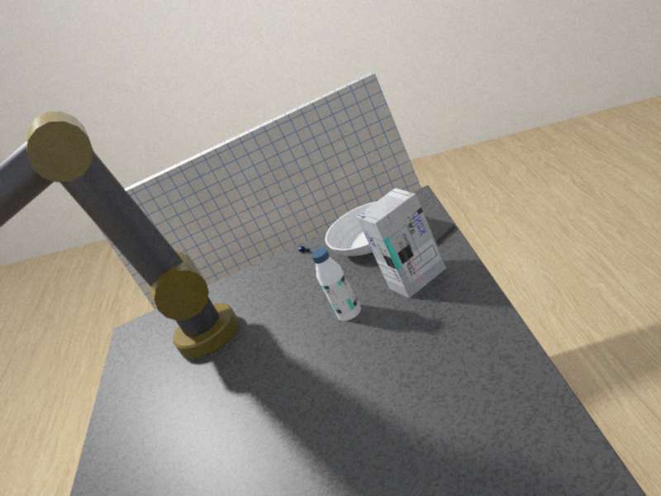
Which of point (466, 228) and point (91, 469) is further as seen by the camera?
point (466, 228)

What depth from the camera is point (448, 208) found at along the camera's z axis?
331.4cm

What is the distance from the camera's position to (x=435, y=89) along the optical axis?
3660mm

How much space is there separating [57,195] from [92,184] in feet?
13.03

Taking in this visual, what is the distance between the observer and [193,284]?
1.32 m

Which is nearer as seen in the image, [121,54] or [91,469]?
[91,469]

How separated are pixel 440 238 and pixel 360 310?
225mm

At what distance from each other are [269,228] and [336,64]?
204.6 cm

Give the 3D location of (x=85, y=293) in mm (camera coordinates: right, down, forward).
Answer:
(-1534, 287, 4303)

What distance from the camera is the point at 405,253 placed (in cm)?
121.6

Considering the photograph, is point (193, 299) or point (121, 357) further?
point (121, 357)

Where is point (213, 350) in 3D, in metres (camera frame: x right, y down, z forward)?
(-0.232, 0.202, 1.363)

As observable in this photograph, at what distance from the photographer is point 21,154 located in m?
1.17

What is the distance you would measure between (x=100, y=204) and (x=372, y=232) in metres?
0.48

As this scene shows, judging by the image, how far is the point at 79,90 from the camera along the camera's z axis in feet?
14.04

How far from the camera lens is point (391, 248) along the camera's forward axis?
3.929 feet

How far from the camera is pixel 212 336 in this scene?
1355mm
